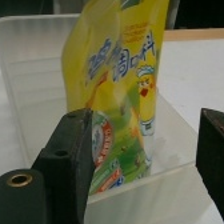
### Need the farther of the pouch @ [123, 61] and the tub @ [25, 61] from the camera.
tub

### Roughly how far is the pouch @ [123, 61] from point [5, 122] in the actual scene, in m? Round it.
0.18

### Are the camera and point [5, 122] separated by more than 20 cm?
Yes

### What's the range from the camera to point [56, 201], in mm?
76

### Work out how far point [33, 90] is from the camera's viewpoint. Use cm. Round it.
28

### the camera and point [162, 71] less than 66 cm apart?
Yes

